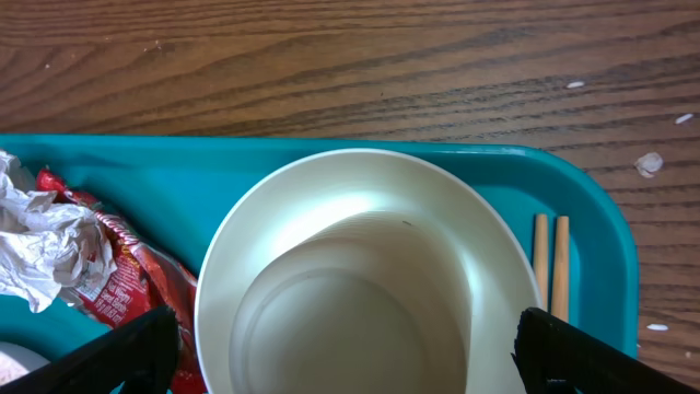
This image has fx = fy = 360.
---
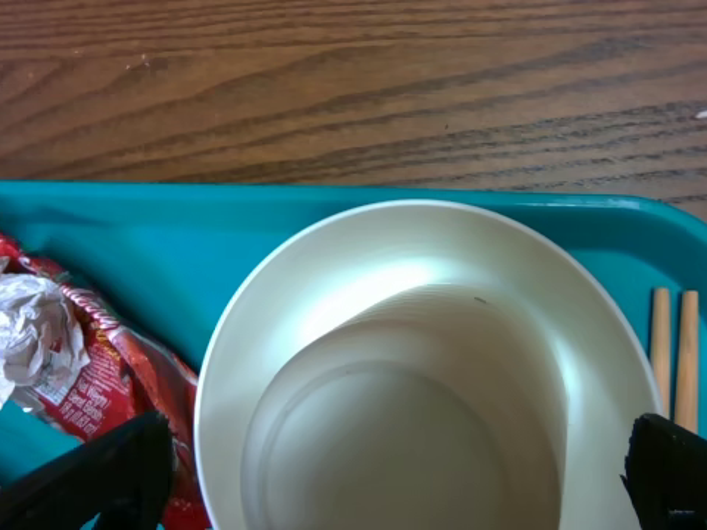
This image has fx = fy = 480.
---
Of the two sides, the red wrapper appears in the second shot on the left.
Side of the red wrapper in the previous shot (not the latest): left.
